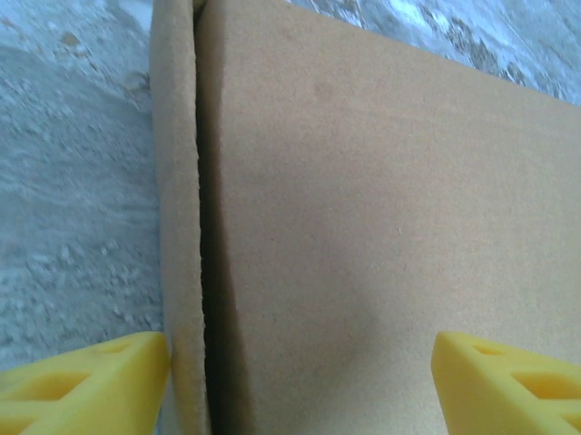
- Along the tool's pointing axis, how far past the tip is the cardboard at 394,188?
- The cardboard at 394,188: 59 millimetres.
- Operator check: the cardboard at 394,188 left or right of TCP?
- My answer: right.
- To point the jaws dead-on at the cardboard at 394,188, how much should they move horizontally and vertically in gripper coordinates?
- It's 36 millimetres to the right and 24 millimetres up.
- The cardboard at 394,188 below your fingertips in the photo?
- No.
